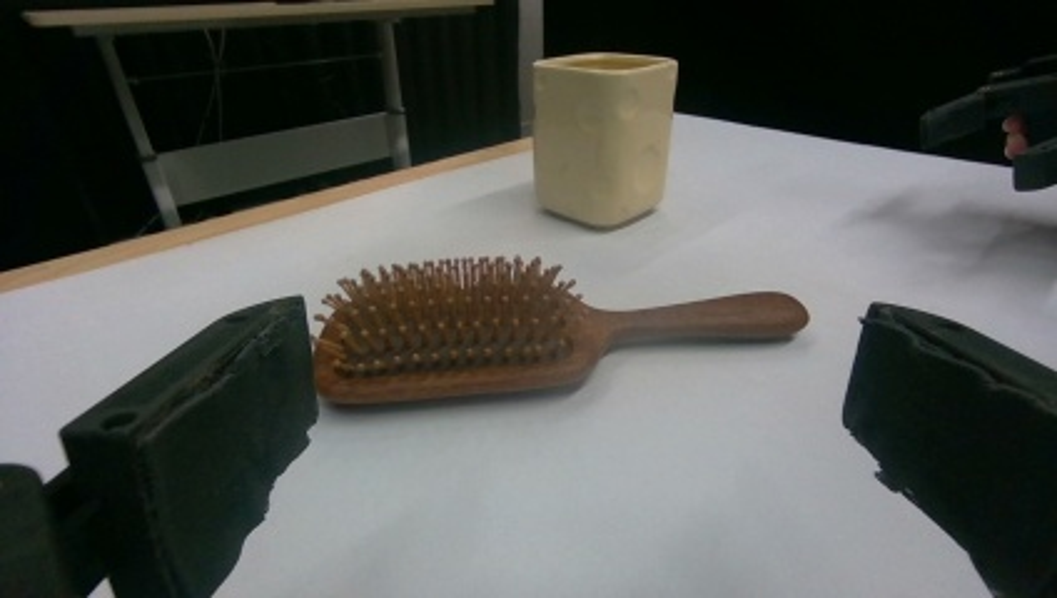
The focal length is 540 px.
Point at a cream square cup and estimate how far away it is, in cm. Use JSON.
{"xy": [604, 93], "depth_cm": 34.3}
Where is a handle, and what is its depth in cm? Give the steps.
Position in the image: (759, 317)
Endpoints: (604, 320), (806, 314)
Size in pixels = √((806 − 604)² + (320 − 314)²) = 202 px
Physical size ≈ 10.1 cm
Depth = focal length × physical size ÷ size in pixels = 540 × 10.1 ÷ 202 = 27.0 cm
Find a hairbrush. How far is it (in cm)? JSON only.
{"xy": [459, 327], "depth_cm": 22.9}
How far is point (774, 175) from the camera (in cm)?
49.9
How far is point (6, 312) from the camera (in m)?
0.309
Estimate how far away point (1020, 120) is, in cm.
35.5
